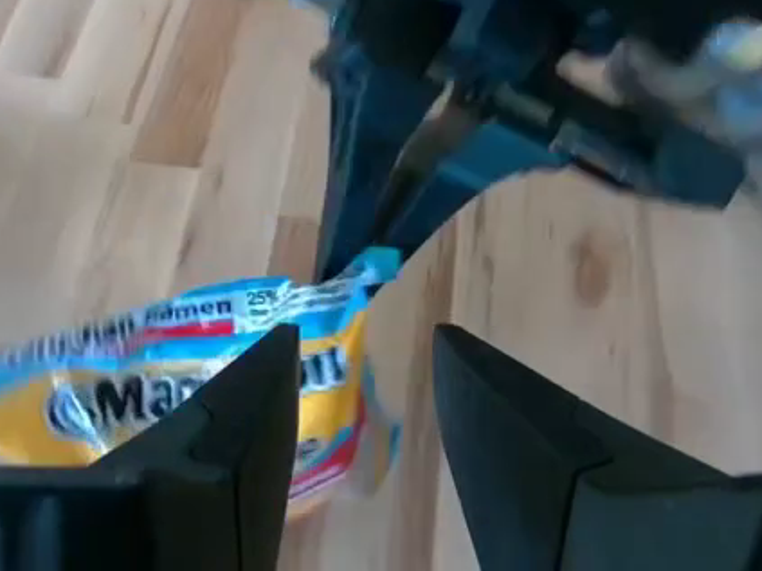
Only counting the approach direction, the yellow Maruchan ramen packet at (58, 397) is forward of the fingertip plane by 5 cm.
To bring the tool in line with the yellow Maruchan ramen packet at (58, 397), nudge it left.
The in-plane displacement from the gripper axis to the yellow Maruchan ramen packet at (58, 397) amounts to 9 cm to the left and 4 cm down.
